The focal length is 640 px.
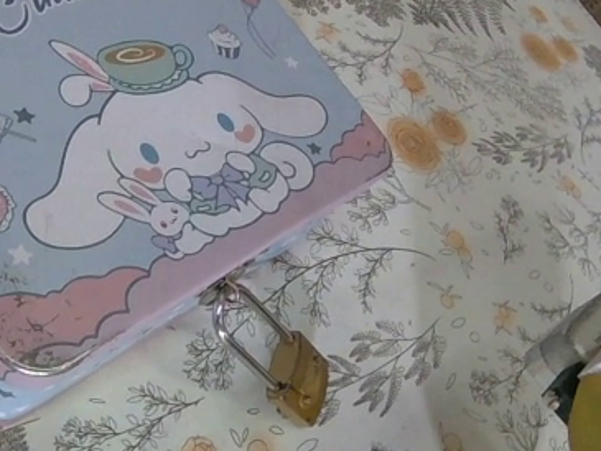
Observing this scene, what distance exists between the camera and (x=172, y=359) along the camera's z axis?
256 mm

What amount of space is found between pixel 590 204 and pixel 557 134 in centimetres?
6.1

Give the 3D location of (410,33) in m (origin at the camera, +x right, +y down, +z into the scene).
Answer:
(0.079, -0.138, 0.461)

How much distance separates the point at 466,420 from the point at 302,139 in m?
0.17

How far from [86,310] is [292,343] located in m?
0.11

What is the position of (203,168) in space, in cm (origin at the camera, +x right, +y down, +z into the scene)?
(-3.3, -1.9, 21.3)

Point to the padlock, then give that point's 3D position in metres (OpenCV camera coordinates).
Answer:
[297, 376], at (-0.002, 0.058, 0.256)

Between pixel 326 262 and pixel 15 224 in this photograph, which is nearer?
pixel 15 224

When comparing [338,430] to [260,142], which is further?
[338,430]

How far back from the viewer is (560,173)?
469 mm

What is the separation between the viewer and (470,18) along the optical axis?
1.692 ft

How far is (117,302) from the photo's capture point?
175 millimetres

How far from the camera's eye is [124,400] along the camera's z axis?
23.9cm

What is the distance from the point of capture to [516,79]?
504 millimetres

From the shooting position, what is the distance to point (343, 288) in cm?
31.8

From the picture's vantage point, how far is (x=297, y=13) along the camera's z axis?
404 millimetres

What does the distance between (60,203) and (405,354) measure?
19.6 cm

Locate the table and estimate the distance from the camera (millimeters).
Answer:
[494,196], 416 millimeters

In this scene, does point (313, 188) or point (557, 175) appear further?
point (557, 175)
